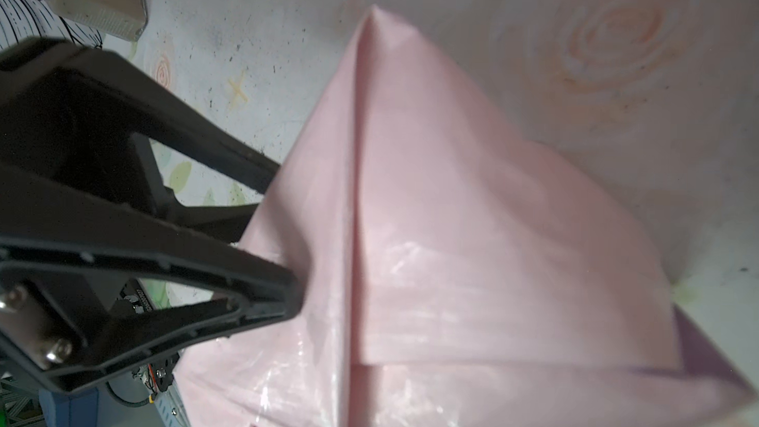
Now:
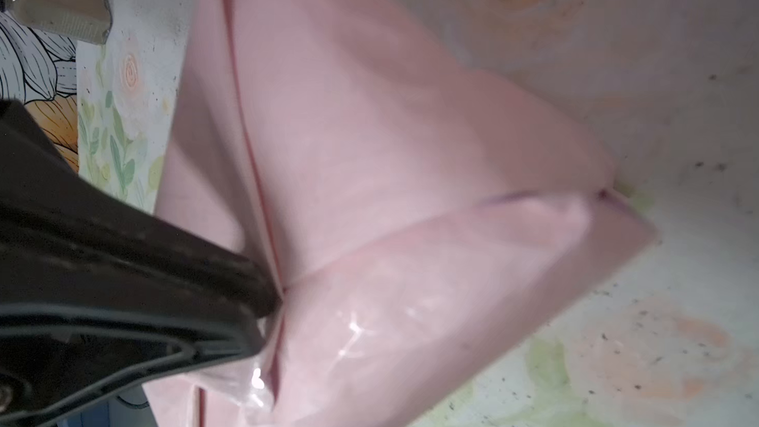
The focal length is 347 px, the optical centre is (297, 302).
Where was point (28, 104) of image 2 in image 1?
hidden
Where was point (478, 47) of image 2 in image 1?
[536, 119]
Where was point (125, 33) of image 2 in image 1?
[160, 35]
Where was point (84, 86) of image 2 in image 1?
hidden
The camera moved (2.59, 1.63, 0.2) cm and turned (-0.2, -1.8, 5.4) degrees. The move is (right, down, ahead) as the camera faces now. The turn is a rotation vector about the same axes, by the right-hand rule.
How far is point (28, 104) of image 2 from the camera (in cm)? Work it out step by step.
Match in image 1: hidden, so can't triangulate
Depth ~ 52.2 cm
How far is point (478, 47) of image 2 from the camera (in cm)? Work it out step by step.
Match in image 1: (536, 119)
Lens distortion: small, but non-square pixels can throw off triangulation
Depth ~ 14.9 cm
